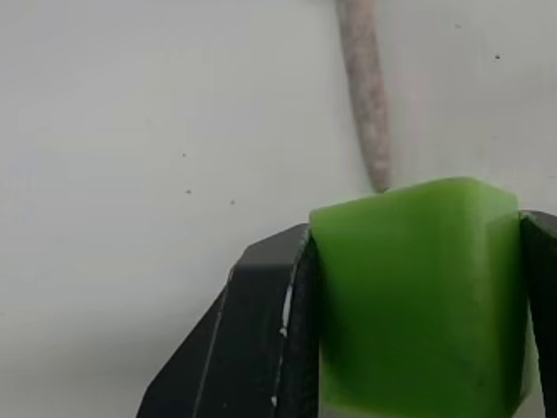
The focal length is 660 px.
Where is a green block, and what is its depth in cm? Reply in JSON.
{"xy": [426, 311], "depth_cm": 8.2}
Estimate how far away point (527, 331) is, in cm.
9.1
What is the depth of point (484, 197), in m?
0.083
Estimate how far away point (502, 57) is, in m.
0.110
